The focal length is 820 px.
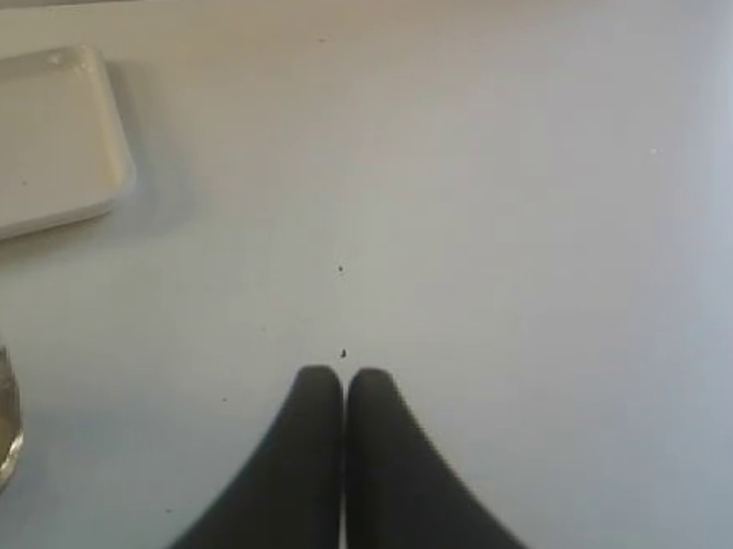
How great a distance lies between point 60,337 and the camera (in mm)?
381

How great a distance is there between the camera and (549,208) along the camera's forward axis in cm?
44.0

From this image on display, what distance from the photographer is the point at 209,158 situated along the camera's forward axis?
0.498 meters

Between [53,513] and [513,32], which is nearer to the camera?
[53,513]

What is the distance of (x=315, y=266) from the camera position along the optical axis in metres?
0.412

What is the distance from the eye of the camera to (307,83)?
1.870ft

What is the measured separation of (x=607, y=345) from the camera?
36.0 centimetres

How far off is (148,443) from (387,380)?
0.101 m

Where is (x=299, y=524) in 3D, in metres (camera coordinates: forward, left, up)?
(0.078, 0.006, -0.023)

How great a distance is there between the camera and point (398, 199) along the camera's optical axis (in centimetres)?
45.3

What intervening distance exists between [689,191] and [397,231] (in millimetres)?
158

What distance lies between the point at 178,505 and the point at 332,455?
0.768 ft

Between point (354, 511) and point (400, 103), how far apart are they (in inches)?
18.49

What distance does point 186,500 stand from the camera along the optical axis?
0.309 metres

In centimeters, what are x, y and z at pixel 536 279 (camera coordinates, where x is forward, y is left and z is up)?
(39.6, -8.1, -0.2)

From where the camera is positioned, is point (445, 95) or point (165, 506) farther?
point (445, 95)

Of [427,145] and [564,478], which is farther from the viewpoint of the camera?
[427,145]
